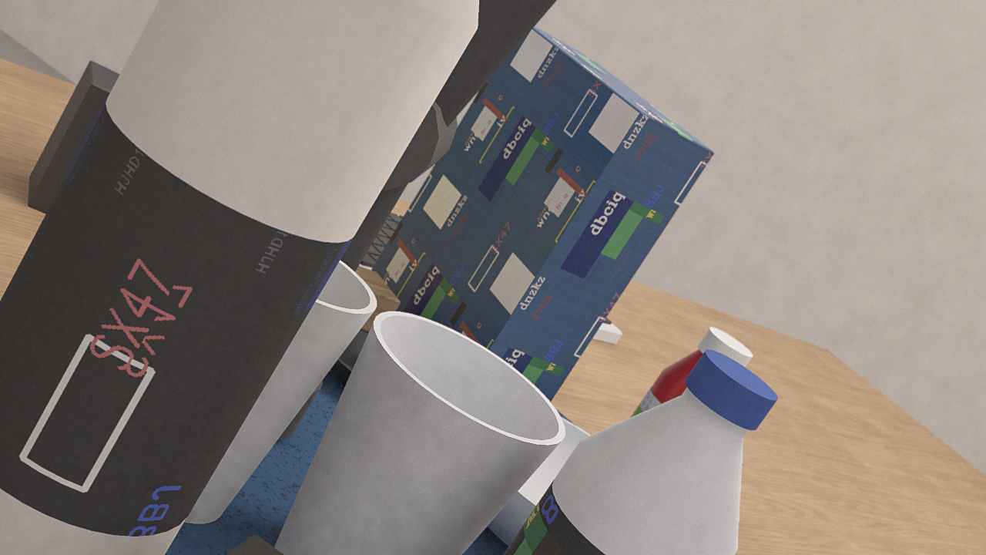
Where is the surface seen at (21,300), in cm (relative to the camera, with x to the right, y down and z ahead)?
(-14.5, 0.7, 41.4)

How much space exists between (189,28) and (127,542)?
0.166 m

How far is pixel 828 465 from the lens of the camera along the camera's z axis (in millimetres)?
1230

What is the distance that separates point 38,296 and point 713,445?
0.225 metres

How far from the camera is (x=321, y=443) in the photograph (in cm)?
54.1

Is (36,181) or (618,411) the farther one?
(618,411)

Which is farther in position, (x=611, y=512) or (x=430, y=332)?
(x=430, y=332)

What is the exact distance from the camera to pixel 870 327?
3.083 m

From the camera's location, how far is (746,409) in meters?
0.458

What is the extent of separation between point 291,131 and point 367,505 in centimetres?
18.4

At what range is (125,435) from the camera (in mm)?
411

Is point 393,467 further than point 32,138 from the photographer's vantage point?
No

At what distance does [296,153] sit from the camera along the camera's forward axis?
388 millimetres

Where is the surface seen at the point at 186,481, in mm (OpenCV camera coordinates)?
(-99, 66, 435)

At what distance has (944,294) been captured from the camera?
3.027 meters

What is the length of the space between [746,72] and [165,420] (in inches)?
112.39

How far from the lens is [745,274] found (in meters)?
3.166
